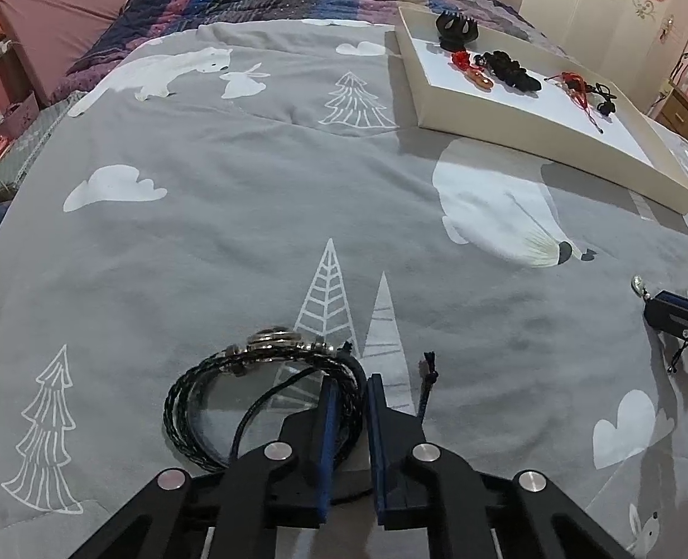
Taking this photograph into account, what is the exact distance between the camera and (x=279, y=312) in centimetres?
14.0

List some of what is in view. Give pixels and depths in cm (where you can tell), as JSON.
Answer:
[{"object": "grey bedspread", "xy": [239, 224], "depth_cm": 16.1}, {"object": "white tray", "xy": [547, 138], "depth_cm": 20.7}, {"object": "black braided cord bracelet", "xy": [216, 392]}]

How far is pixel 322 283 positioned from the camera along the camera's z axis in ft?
0.489

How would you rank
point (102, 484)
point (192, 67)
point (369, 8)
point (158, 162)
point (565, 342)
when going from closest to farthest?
point (102, 484) → point (565, 342) → point (158, 162) → point (192, 67) → point (369, 8)

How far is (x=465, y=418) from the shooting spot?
12.4 cm

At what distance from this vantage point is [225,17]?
942 millimetres

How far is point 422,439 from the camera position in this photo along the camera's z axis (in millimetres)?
85

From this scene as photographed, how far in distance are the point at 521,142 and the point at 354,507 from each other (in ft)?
0.814

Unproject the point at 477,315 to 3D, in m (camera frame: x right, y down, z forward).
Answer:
(0.061, 0.016, 0.148)

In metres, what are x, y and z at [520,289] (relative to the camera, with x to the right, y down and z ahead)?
(0.089, 0.004, 0.158)

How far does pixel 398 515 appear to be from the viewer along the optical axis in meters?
0.062

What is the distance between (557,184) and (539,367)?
0.483ft

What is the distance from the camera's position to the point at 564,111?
284mm

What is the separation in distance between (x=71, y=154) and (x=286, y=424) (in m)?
0.255

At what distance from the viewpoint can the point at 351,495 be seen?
10.5 cm

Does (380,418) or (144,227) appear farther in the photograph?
(144,227)

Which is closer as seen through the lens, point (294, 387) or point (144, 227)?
point (294, 387)

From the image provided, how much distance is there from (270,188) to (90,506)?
0.576 feet
